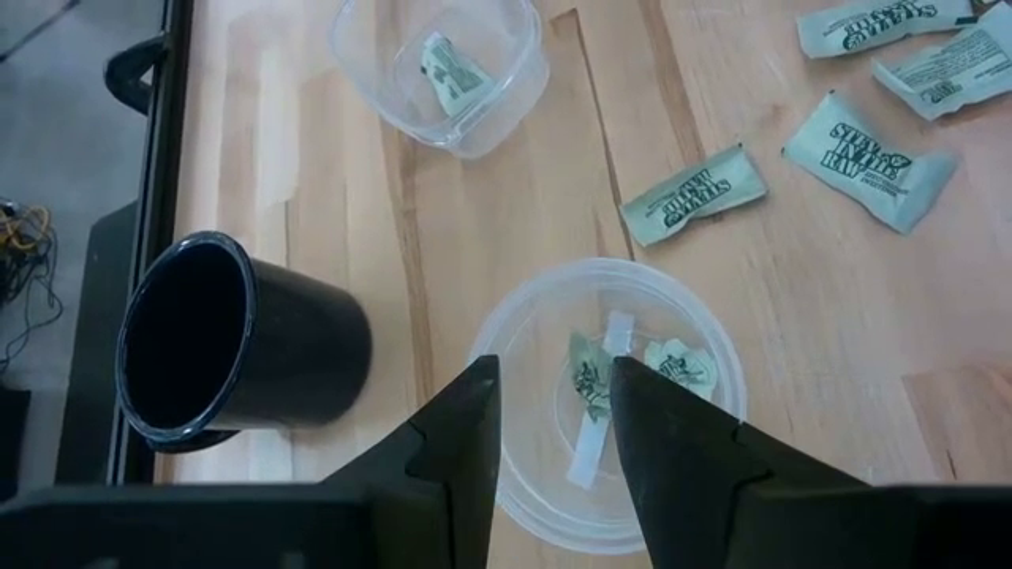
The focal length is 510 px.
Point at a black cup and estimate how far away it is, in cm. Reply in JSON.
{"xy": [244, 346], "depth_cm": 22.2}
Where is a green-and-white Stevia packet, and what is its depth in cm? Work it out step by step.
Location: (894, 180)
Edges: (810, 117), (935, 200)
Apparent span = √((935 − 810)² + (200 − 117)²) = 150 px
Actual span ≈ 5.8 cm
Distance = focal length × actual span ÷ apparent span = 510 × 5.8 ÷ 150 = 19.7 cm
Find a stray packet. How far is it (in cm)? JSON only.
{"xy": [957, 73], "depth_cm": 20.5}
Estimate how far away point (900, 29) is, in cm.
21.8
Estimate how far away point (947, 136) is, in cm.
20.3
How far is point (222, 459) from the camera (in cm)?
33.5
